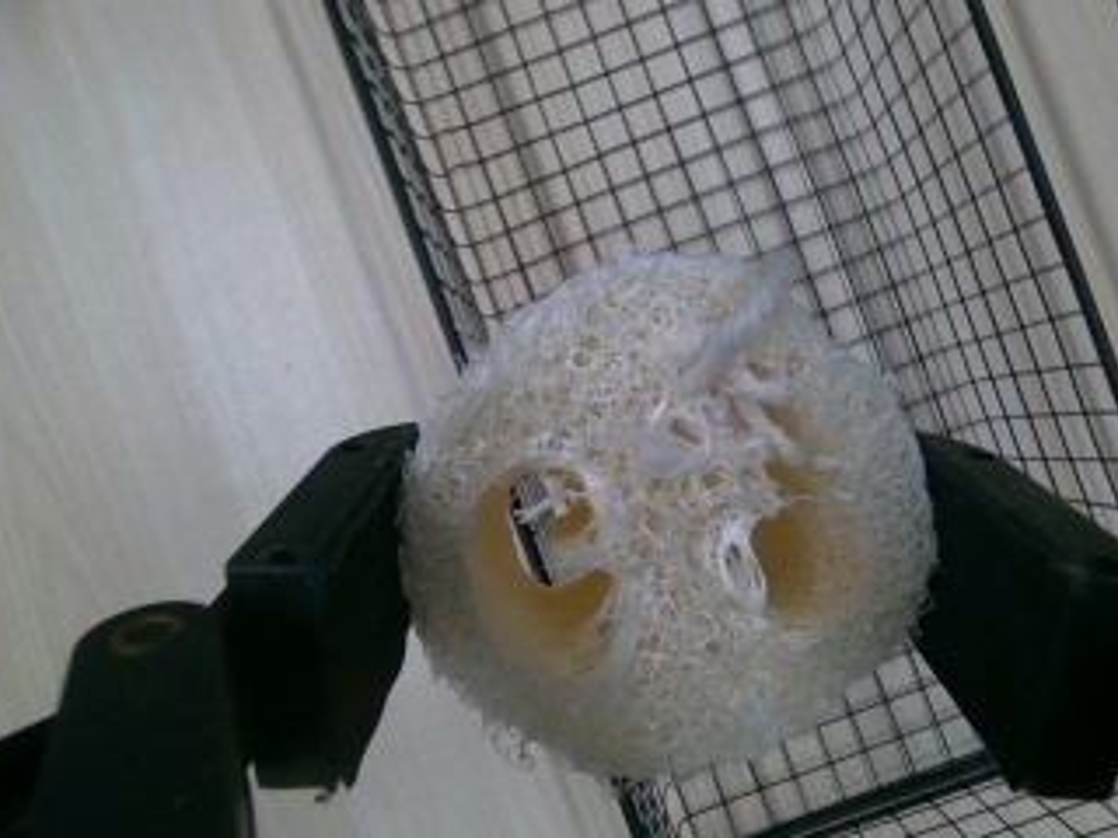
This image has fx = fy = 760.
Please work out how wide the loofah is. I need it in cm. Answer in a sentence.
The breadth of the loofah is about 5.2 cm.
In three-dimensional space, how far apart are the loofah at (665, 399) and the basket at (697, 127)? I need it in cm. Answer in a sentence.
A string stretched from the loofah at (665, 399) to the basket at (697, 127) would measure 21.6 cm.
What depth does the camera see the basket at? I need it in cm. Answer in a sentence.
In camera coordinates, the basket has a depth of 26.0 cm.
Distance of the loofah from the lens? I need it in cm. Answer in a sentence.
Seen from the camera, the loofah lies at a depth of 7.1 cm.
